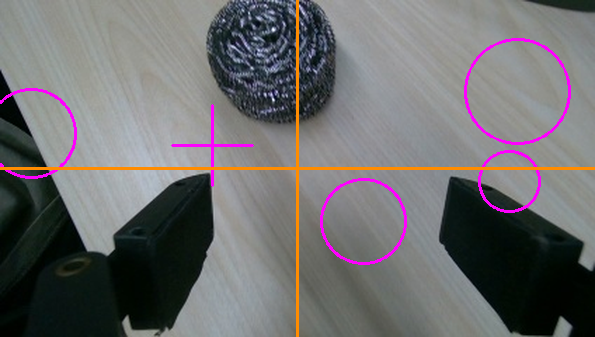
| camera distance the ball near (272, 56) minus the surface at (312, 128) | -1.2 inches. |
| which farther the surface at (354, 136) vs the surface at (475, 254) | The surface at (354, 136). |
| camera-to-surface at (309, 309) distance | 5.5 inches. |
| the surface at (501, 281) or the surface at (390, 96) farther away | The surface at (390, 96). |
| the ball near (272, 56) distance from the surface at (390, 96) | 2.7 inches. |
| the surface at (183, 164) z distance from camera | 6.3 inches. |
